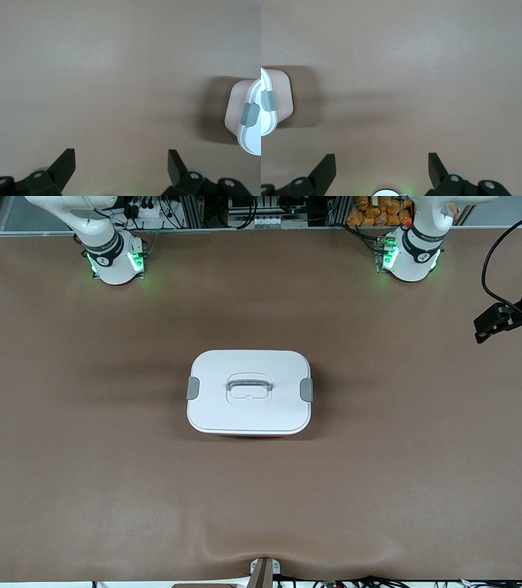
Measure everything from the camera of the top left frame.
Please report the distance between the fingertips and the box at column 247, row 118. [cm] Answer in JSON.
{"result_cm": 42.5}
